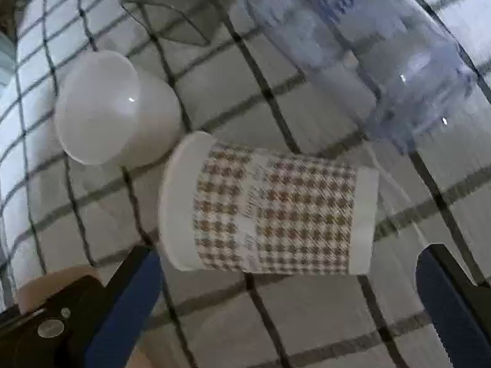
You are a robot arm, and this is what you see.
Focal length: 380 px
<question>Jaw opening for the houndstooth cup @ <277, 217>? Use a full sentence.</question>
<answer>The physical width of the houndstooth cup @ <277, 217> comes out to 5.6 cm.</answer>
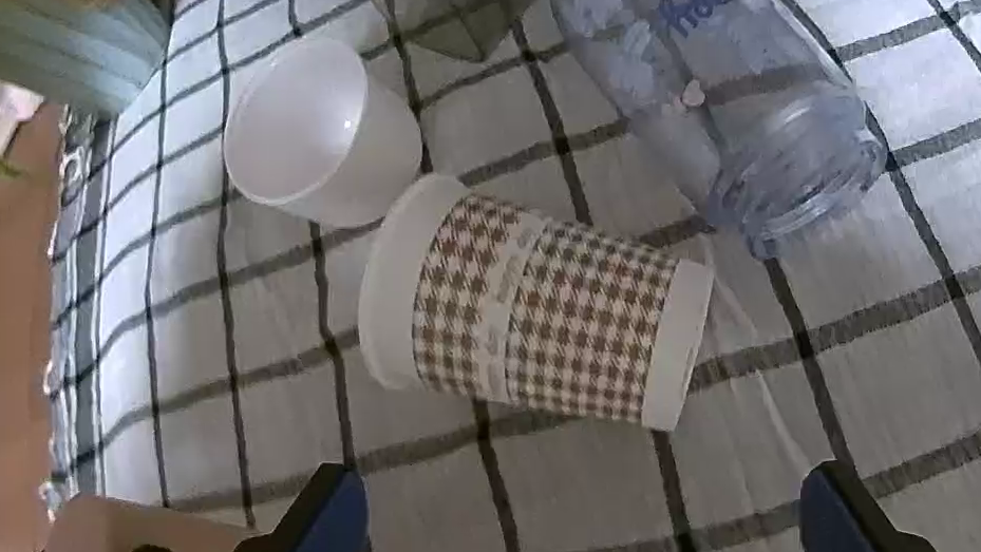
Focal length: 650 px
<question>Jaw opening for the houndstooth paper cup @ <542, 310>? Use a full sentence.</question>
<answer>The physical width of the houndstooth paper cup @ <542, 310> comes out to 5.5 cm.</answer>
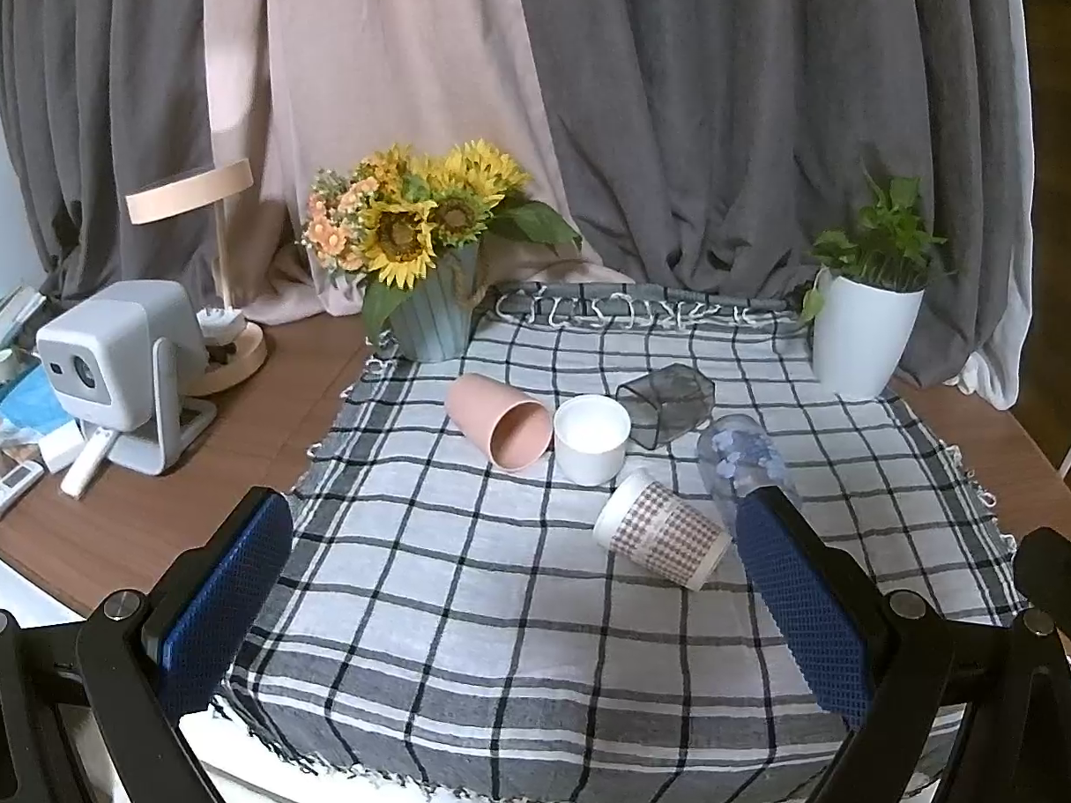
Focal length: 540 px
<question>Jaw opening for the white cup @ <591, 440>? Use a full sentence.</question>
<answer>The physical width of the white cup @ <591, 440> comes out to 6.2 cm.</answer>
